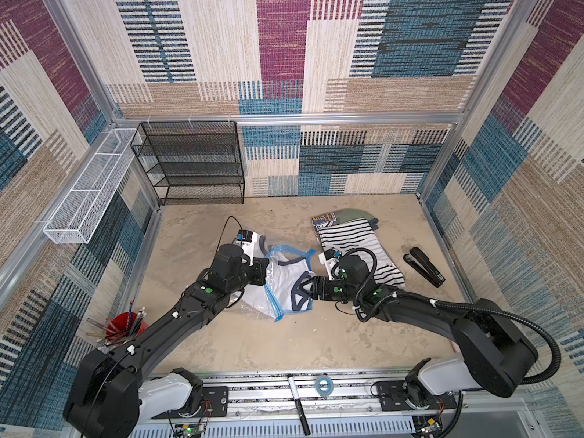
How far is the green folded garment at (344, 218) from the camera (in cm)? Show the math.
True size: about 26.5 cm
Edges: (311, 218), (377, 219)
Size in pixels = sqrt((377 - 311)^2 + (219 - 218)^2) = 66 px
Focal length: about 280 px
Depth = focal length * true size / size in pixels = 280 * 26.5 / 66 = 112.4 cm
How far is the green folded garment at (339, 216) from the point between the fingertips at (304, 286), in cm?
38.1
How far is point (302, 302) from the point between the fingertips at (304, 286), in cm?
5.2
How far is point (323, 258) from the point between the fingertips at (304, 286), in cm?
11.3
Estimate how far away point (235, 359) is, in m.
0.822
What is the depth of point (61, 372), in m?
0.722
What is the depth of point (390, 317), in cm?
62.4
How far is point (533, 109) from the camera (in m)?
0.716
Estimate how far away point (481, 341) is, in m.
0.443
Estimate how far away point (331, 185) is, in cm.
123.0
